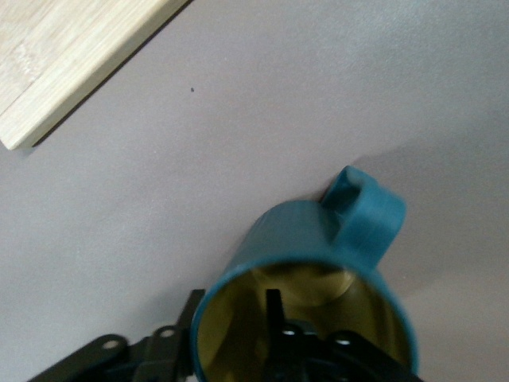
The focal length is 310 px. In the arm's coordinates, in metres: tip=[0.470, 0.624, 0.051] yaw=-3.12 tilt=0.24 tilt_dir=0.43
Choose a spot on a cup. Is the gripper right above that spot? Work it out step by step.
Cup: pixel (306, 298)
Going straight down, the gripper lands at: (236, 304)
Offset right in the image ≈ 0.036 m
Offset up in the image ≈ -0.013 m
Image right, in the arm's axes = (cos(yaw), sin(yaw)) = (cos(-3.12), sin(-3.12)) = (-1.000, -0.022)
Image up, in the arm's axes = (-sin(yaw), cos(yaw)) = (0.022, -1.000)
Move = offset right * image right + offset up * image up = 0.036 * (-1.000, -0.022) + (-0.013) * (0.022, -1.000) = (-0.036, 0.012) m
Goal = tip + move = (0.470, 0.624) + (-0.036, 0.012) = (0.434, 0.636) m
Distance to move = sqrt((-0.036)^2 + 0.012^2) = 0.038 m
Lined up (within 0.02 m)? 0.038 >= 0.02, so no
